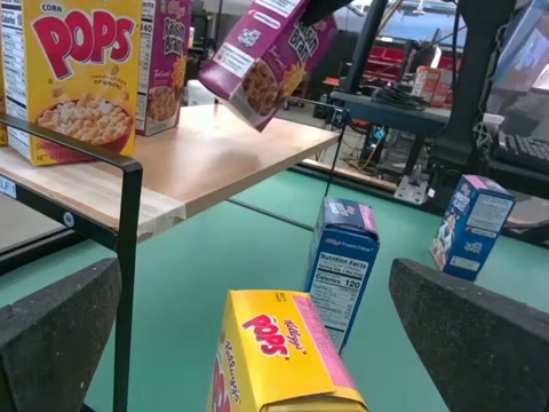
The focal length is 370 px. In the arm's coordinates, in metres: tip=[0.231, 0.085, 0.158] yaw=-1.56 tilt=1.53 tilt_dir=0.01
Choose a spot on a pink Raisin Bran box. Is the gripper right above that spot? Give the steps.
Pink Raisin Bran box: at (270, 50)
Going straight down, the gripper lands: below the picture
Offset right in the picture ~ 0.015 m
Offset up in the picture ~ 0.227 m
Picture right, in the arm's axes = (cos(yaw), sin(yaw)) = (cos(-1.56), sin(-1.56)) = (0.011, -1.000)
Picture up, in the arm's axes = (-sin(yaw), cos(yaw)) = (1.000, 0.011)
Move = offset right * picture right + offset up * picture up = 0.015 * (0.011, -1.000) + 0.227 * (1.000, 0.011) = (0.227, -0.013) m
Target = tip + move = (0.231, 0.085) + (0.227, -0.013) = (0.458, 0.072) m
Distance to move = sqrt(0.227**2 + (-0.013)**2) = 0.227 m
Lined up (within 0.02 m)? 0.227 >= 0.02, so no
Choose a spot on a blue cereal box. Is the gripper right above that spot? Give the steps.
Blue cereal box: at (343, 250)
Going straight down, the gripper lands: below the picture
Offset right in the picture ~ 0.089 m
Offset up in the picture ~ 0.150 m
Picture right, in the arm's axes = (cos(yaw), sin(yaw)) = (cos(-1.56), sin(-1.56)) = (0.011, -1.000)
Picture up, in the arm's axes = (-sin(yaw), cos(yaw)) = (1.000, 0.011)
Move = offset right * picture right + offset up * picture up = 0.089 * (0.011, -1.000) + 0.150 * (1.000, 0.011) = (0.151, -0.087) m
Target = tip + move = (0.231, 0.085) + (0.151, -0.087) = (0.382, -0.002) m
Distance to move = sqrt(0.151**2 + (-0.087)**2) = 0.174 m
Lined up (within 0.02 m)? 0.174 >= 0.02, so no
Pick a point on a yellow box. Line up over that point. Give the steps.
Yellow box: at (69, 38)
Going straight down, the gripper lands: below the picture
Offset right in the picture ~ -0.108 m
Offset up in the picture ~ 0.133 m
Picture right, in the arm's axes = (cos(yaw), sin(yaw)) = (cos(-1.56), sin(-1.56)) = (0.011, -1.000)
Picture up, in the arm's axes = (-sin(yaw), cos(yaw)) = (1.000, 0.011)
Move = offset right * picture right + offset up * picture up = -0.108 * (0.011, -1.000) + 0.133 * (1.000, 0.011) = (0.132, 0.109) m
Target = tip + move = (0.231, 0.085) + (0.132, 0.109) = (0.363, 0.194) m
Distance to move = sqrt(0.132**2 + 0.109**2) = 0.171 m
Lined up before moving (within 0.02 m)? 0.171 >= 0.02, so no
